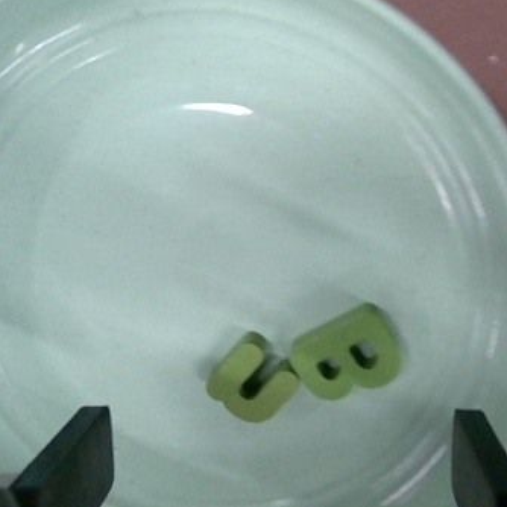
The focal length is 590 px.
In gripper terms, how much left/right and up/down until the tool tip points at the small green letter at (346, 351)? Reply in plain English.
1.9 cm right and 2.1 cm up to line up with the small green letter at (346, 351).
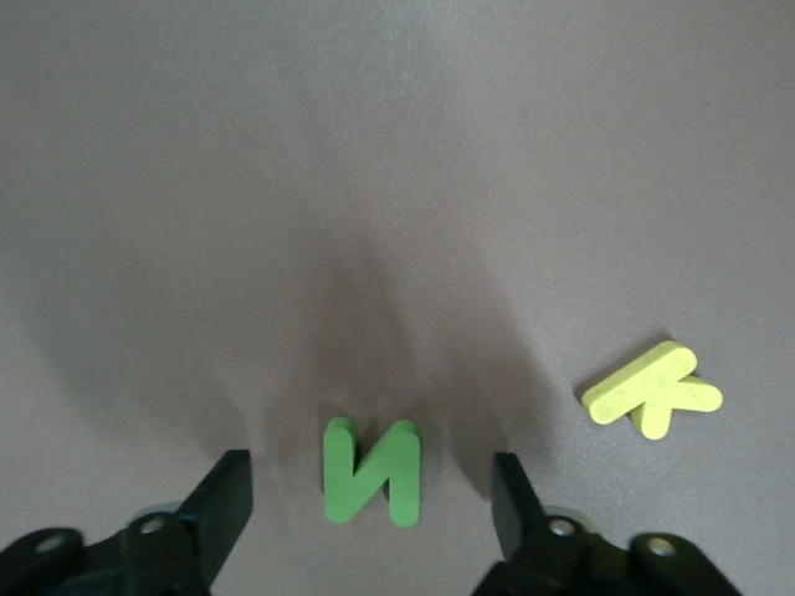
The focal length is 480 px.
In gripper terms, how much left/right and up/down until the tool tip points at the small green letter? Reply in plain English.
0.7 cm right and 1.6 cm up to line up with the small green letter.
